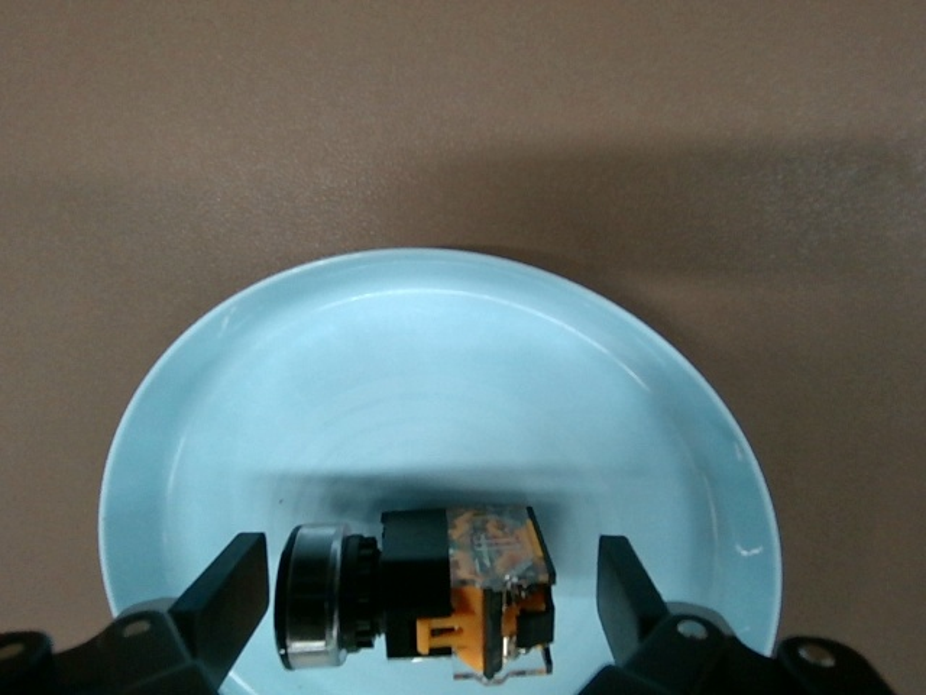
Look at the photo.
Is the light blue plate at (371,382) positioned to the left or right of the gripper in this frame? Tell me briefly.
Looks like left.
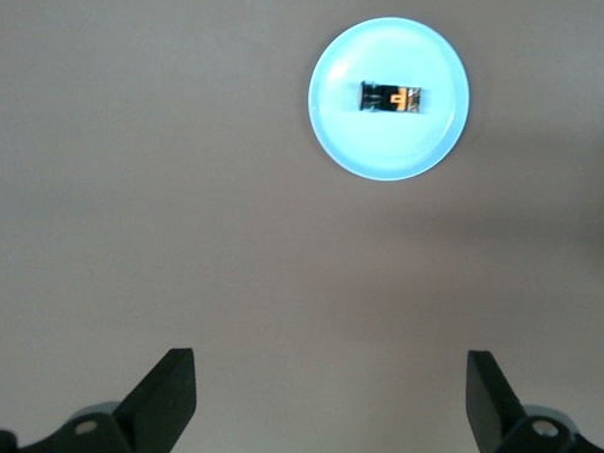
Is the light blue plate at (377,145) positioned to the left or right of the gripper in this frame? Tell me briefly.
Looks like right.
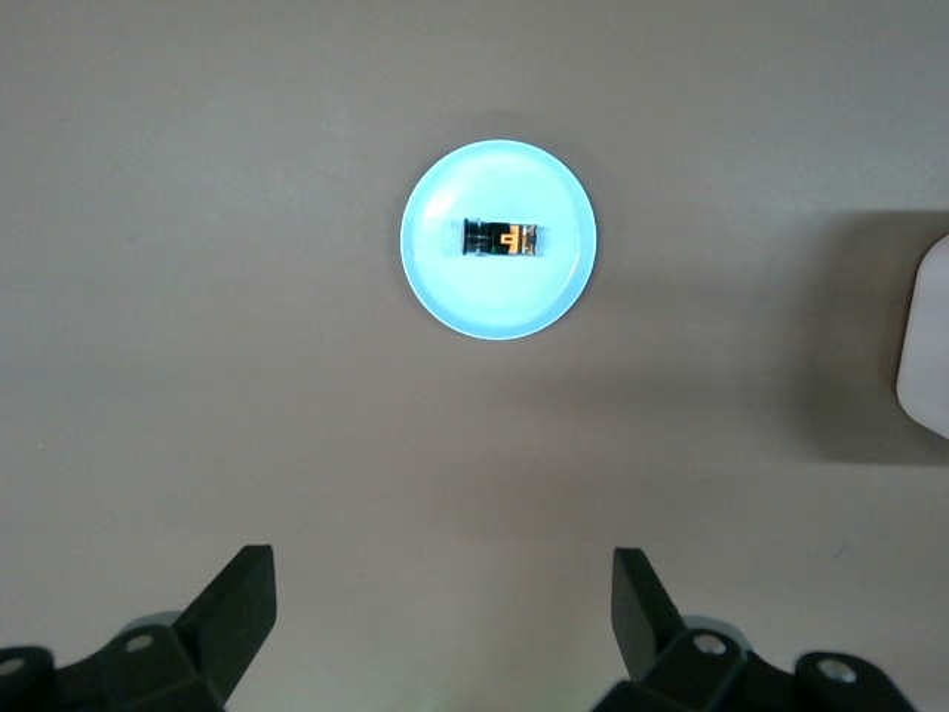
Is the light blue plate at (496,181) positioned to the left or right of the gripper in this frame? Tell me briefly.
Looks like right.
